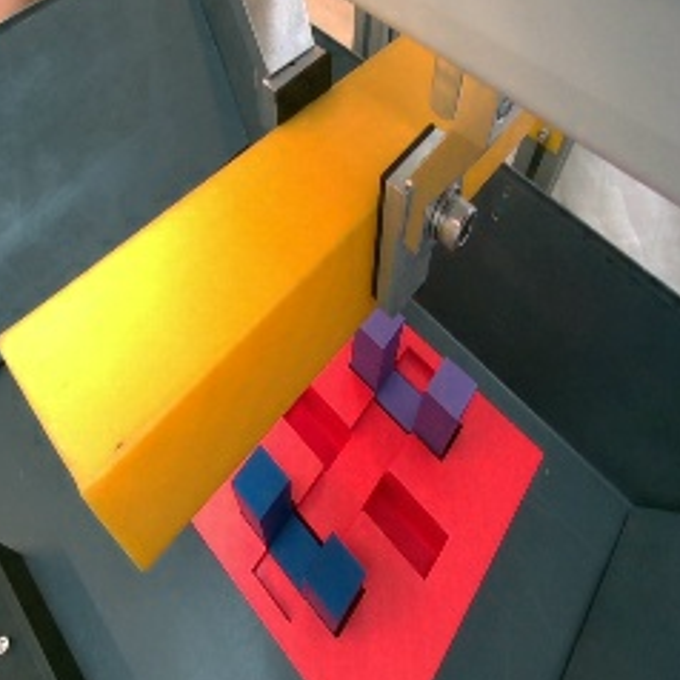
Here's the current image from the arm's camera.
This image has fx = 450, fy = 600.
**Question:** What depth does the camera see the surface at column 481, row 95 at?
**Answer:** 11.0 centimetres

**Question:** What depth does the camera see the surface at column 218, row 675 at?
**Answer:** 35.7 centimetres

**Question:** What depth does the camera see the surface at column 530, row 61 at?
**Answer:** 6.3 centimetres

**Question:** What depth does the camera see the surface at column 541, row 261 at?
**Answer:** 38.5 centimetres

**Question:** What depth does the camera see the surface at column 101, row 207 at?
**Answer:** 49.3 centimetres

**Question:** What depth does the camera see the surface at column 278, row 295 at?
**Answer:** 10.8 centimetres

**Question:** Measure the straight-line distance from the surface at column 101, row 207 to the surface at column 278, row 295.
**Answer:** 47.5 centimetres

